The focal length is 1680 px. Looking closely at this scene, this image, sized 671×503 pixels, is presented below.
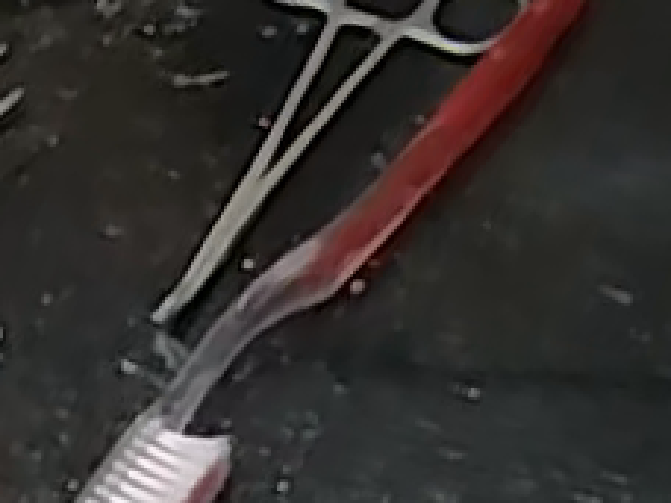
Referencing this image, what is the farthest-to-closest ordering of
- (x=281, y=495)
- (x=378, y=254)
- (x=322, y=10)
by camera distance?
(x=322, y=10)
(x=378, y=254)
(x=281, y=495)

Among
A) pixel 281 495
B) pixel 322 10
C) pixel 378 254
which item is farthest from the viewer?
pixel 322 10

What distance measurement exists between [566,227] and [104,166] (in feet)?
0.335

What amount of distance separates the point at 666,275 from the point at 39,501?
13.3cm

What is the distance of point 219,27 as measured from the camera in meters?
0.399

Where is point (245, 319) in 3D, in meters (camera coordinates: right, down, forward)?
(-0.018, 0.014, 0.337)

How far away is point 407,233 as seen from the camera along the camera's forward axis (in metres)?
0.353

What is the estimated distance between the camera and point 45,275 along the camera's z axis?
0.353 meters

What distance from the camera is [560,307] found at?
0.339 metres

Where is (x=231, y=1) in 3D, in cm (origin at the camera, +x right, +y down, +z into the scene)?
(-2.4, -5.9, 40.4)

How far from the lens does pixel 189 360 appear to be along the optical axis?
13.14 inches

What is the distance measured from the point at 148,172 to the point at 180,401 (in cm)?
6.4

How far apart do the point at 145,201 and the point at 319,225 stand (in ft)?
0.131

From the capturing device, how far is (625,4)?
394 mm

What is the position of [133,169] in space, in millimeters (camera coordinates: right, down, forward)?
(-44, -18, 372)

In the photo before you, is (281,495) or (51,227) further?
(51,227)

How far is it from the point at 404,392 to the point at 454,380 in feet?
0.034

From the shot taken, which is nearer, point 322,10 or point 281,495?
point 281,495

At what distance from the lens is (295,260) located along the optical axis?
0.343 metres

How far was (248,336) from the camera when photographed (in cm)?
33.6

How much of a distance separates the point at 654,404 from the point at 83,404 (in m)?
0.112

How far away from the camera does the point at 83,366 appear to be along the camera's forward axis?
1.109ft
